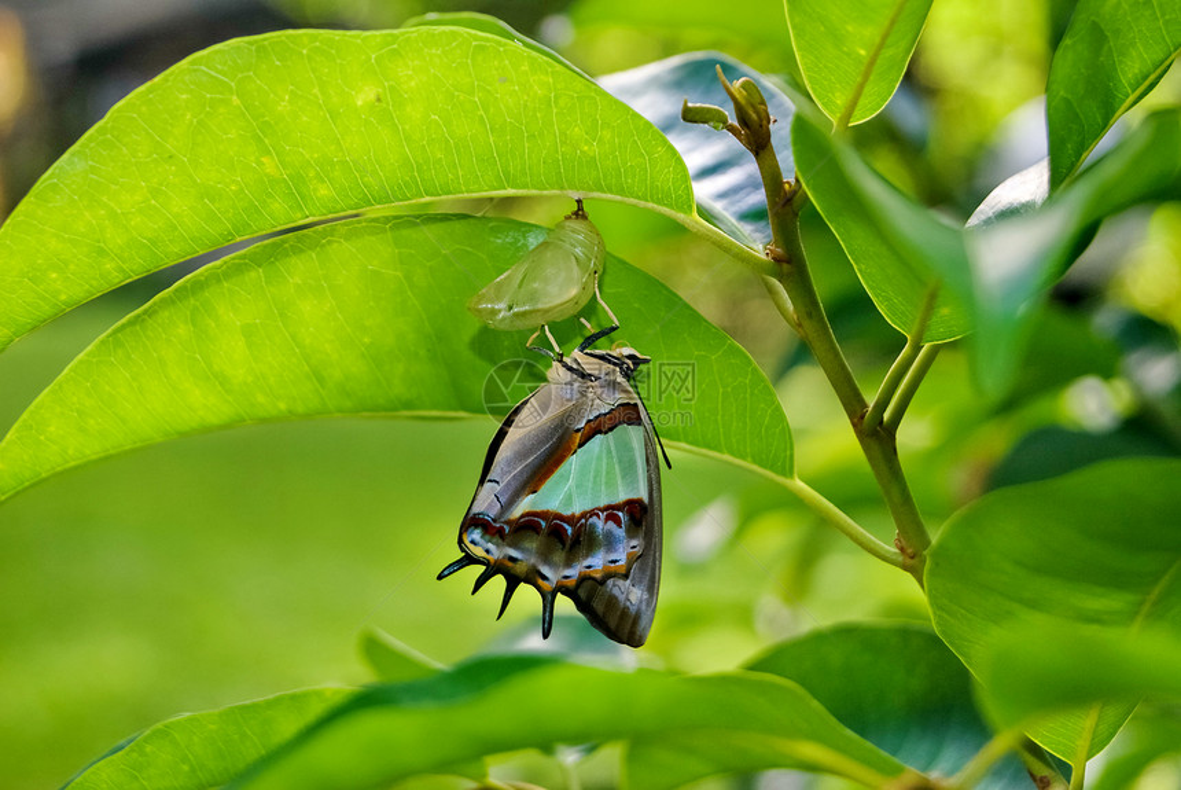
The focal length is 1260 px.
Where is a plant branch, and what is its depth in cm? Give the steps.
Pixel: (834, 359)
Opposite edges: (755, 149), (920, 585)
Apparent size = √((920 − 755)² + (585 − 149)²) = 466 px
Real size ≈ 6.0 cm
Depth = focal length × real size / apparent size = 1260 × 6.0 / 466 = 16.2 cm
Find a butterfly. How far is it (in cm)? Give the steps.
Pixel: (576, 496)
Opposite edges: (545, 636), (584, 340)
Apparent size = √((584 − 545)² + (636 − 340)²) = 299 px
Real size ≈ 4.6 cm
Depth = focal length × real size / apparent size = 1260 × 4.6 / 299 = 19.4 cm
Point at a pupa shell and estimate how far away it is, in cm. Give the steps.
Pixel: (545, 279)
Opposite edges: (486, 323), (602, 237)
Apparent size = √((602 − 486)² + (323 − 237)²) = 144 px
Real size ≈ 2.0 cm
Depth = focal length × real size / apparent size = 1260 × 2.0 / 144 = 17.5 cm
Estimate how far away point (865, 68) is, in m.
0.16
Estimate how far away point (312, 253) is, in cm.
17.4
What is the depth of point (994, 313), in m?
0.11
